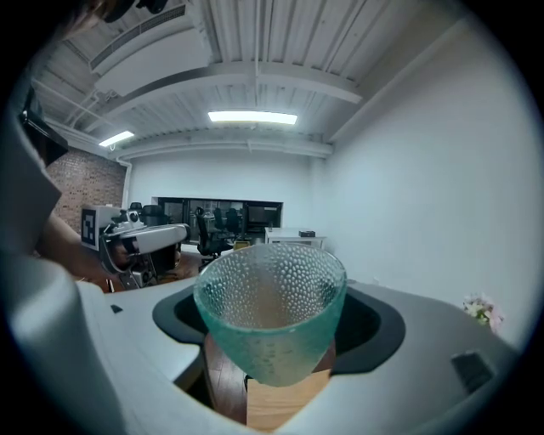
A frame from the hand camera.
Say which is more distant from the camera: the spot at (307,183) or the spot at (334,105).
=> The spot at (307,183)
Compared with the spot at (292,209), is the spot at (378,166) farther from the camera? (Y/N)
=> N
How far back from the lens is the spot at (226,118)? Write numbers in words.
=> Four feet
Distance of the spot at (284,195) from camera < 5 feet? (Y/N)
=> N
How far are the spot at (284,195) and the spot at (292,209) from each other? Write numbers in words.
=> One foot
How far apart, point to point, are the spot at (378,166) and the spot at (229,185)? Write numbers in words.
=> Nine feet
